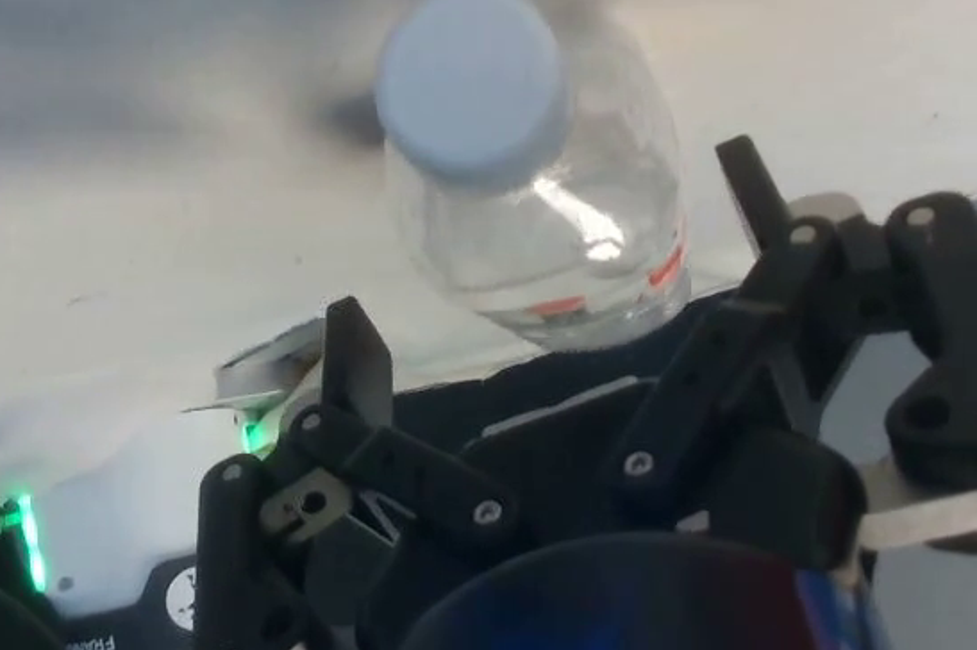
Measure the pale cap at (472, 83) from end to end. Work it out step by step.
Real span ≈ 3.3 cm
Opposite edges: (413, 13), (541, 165)
Apparent span = √((541 - 413)² + (165 - 13)²) = 199 px
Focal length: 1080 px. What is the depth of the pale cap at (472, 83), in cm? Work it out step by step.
Depth = focal length · real span / apparent span = 1080 · 3.3 / 199 = 17.9 cm
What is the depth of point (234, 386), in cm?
65.4
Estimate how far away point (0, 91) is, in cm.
21.5
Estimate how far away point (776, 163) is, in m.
0.449
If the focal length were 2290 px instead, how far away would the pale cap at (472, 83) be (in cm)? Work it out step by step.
Depth = focal length · real span / apparent span = 2290 · 3.3 / 199 = 38.0 cm
